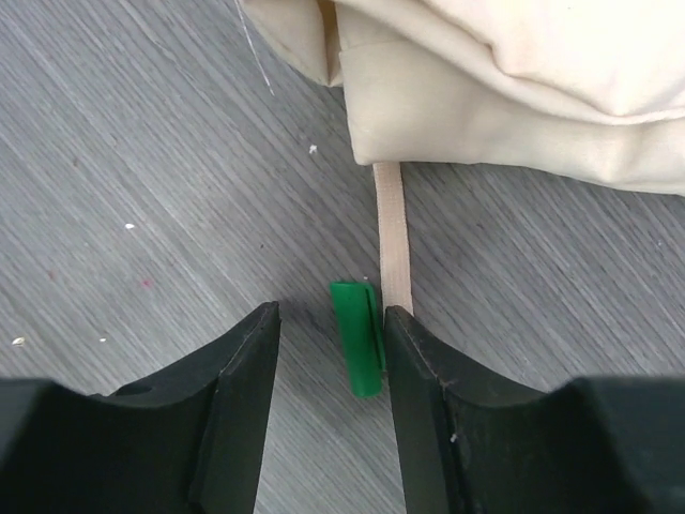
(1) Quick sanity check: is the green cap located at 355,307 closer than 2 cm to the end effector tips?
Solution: yep
